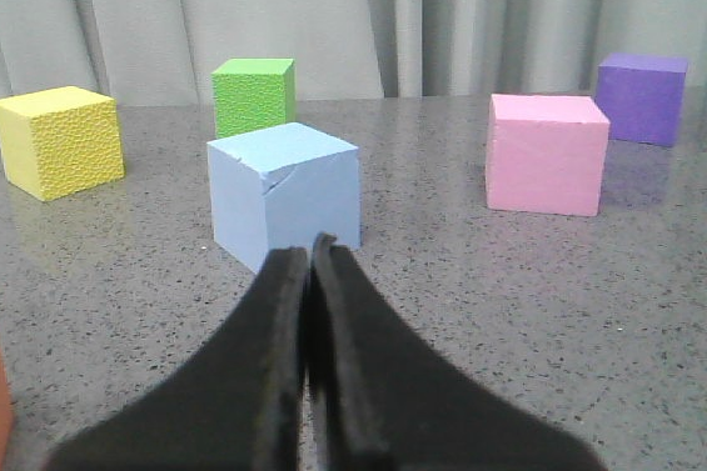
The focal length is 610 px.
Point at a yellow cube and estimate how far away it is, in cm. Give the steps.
Location: (58, 134)
Edge pixels: (2, 153), (117, 132)
Apparent span = sqrt((117 - 2)^2 + (153 - 132)^2) = 117 px
True span ≈ 8.4 cm
Distance = focal length * true span / apparent span = 610 * 8.4 / 117 = 43.8 cm
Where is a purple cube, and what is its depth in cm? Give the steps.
Location: (641, 88)
Edge pixels: (632, 140), (644, 55)
Apparent span = sqrt((644 - 632)^2 + (140 - 55)^2) = 86 px
True span ≈ 7.2 cm
Distance = focal length * true span / apparent span = 610 * 7.2 / 86 = 51.1 cm
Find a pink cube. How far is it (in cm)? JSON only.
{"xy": [547, 140], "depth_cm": 36.2}
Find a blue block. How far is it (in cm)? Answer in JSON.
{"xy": [285, 179], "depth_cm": 29.7}
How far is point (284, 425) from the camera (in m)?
0.070
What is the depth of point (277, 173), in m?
0.293
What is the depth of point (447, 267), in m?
0.319
